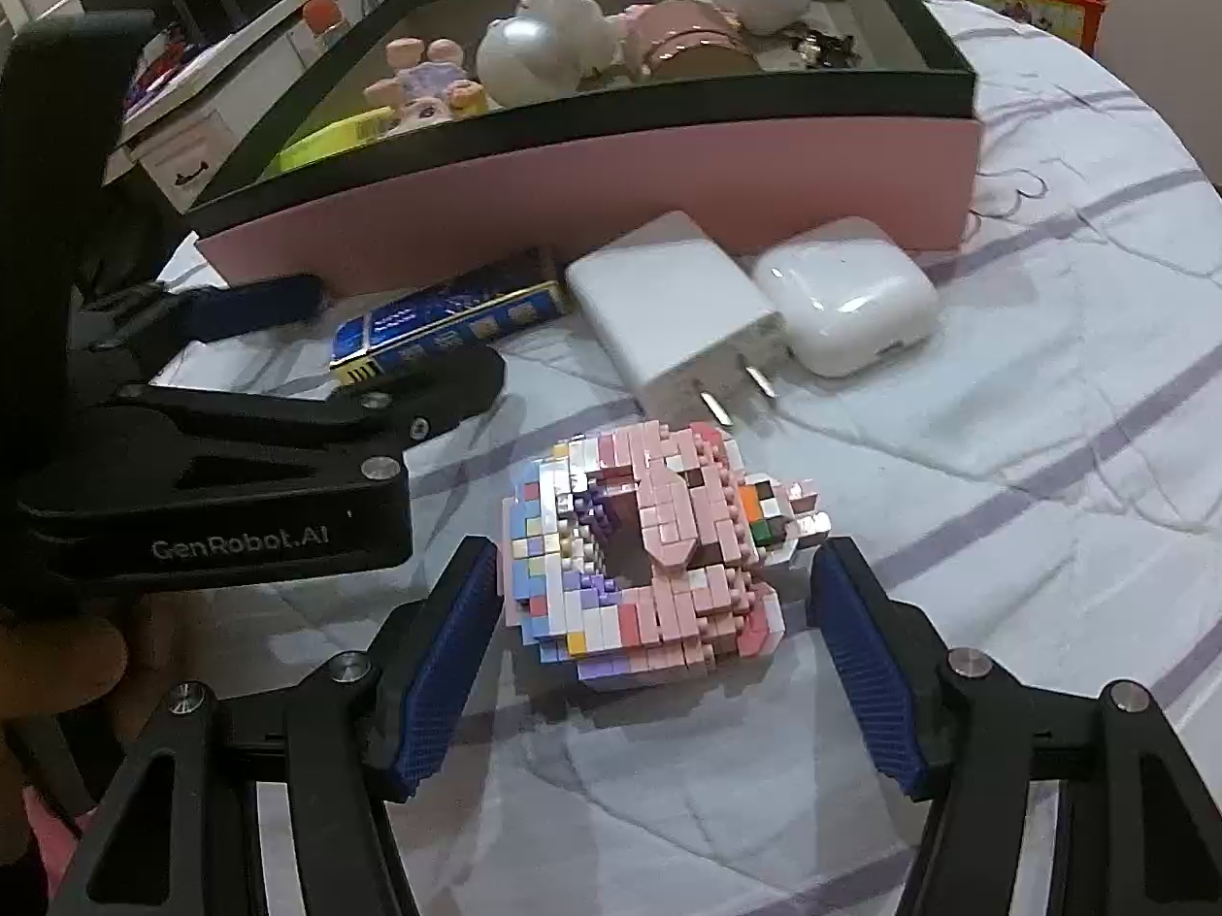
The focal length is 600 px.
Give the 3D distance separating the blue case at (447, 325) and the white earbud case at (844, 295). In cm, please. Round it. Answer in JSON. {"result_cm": 11}
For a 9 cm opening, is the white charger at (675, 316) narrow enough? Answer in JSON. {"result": true}
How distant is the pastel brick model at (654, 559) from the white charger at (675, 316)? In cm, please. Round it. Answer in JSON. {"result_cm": 7}
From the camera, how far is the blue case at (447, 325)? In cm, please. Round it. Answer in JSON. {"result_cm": 17}
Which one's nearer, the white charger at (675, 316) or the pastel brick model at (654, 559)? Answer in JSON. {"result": "pastel brick model"}
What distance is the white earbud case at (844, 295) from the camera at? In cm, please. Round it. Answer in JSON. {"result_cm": 14}
